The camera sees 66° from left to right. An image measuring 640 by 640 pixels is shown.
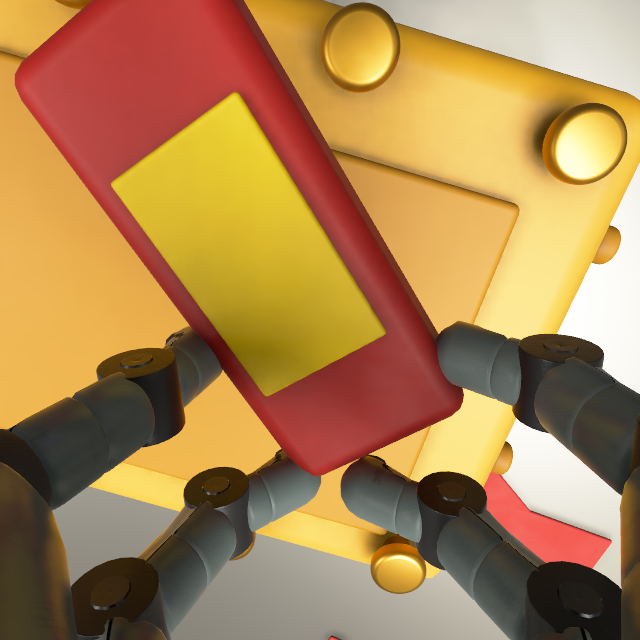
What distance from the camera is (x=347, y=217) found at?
0.351 ft

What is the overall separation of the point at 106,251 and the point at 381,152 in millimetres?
142

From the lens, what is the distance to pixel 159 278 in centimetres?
11.5

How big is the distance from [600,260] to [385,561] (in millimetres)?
217

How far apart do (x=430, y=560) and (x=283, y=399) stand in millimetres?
51

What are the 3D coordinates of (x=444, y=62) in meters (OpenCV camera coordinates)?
(0.054, -0.112, 0.216)

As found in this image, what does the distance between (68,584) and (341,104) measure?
21.2 cm

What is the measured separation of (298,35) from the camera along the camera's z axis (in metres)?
0.215

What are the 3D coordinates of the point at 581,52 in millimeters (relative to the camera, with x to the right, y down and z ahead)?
(170, -174, 322)

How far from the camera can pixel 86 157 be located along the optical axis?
0.106m

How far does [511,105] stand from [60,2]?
0.193m

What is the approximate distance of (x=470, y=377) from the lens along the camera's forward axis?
0.368 ft

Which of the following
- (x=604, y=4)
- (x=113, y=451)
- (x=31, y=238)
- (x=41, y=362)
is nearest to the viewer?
(x=113, y=451)

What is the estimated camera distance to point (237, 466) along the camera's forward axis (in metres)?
0.282

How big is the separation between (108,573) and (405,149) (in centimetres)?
19.9

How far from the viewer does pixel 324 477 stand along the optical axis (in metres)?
0.281

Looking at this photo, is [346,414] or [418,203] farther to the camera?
[418,203]

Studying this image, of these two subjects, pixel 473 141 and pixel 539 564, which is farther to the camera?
pixel 473 141

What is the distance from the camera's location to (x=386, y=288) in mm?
111

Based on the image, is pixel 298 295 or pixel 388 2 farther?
pixel 388 2

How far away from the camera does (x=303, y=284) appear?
11.0cm

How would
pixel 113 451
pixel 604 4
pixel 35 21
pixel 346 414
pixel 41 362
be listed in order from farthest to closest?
pixel 604 4 → pixel 41 362 → pixel 35 21 → pixel 346 414 → pixel 113 451

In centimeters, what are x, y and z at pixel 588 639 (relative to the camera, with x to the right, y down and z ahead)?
(4.4, 5.2, 8.1)
